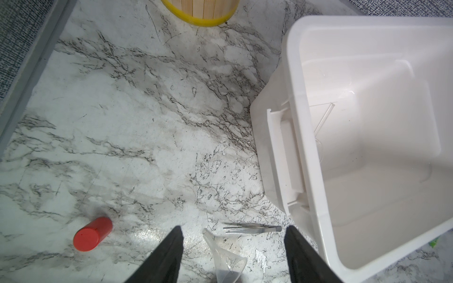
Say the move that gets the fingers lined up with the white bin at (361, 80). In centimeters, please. 28.1 cm right, 5.3 cm up.
